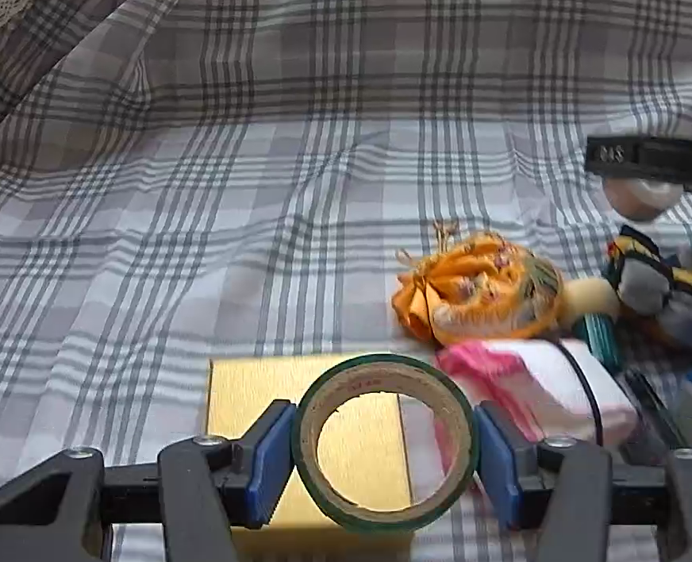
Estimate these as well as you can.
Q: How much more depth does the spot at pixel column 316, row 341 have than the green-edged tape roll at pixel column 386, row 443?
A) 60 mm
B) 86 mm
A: B
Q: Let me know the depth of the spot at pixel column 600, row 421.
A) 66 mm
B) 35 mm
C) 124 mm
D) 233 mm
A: D
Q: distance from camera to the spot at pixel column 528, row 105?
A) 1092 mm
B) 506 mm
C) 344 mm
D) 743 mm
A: B
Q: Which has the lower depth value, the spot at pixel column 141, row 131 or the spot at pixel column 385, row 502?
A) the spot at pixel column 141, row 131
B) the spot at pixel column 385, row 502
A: B
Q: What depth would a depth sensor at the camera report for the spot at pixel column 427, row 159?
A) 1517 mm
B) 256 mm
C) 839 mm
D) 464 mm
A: D
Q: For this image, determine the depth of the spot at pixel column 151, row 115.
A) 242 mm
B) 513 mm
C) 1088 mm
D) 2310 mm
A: B
